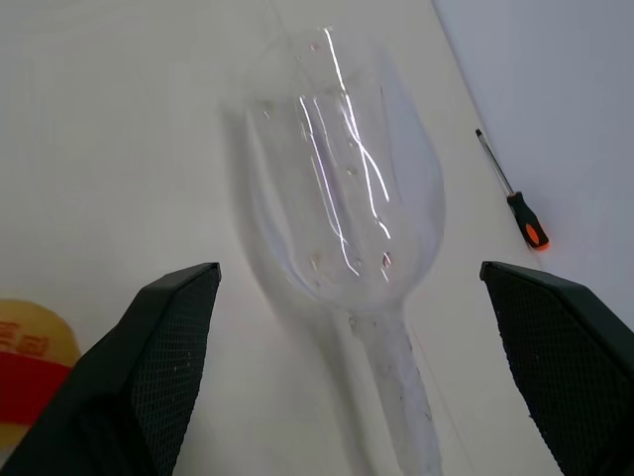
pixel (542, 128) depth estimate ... 53.2 cm
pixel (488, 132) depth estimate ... 56.4 cm
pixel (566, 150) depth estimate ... 52.5 cm
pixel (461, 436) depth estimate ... 26.1 cm
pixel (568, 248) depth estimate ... 55.6 cm
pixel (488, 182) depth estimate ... 56.5 cm
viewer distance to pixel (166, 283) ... 7.8 cm
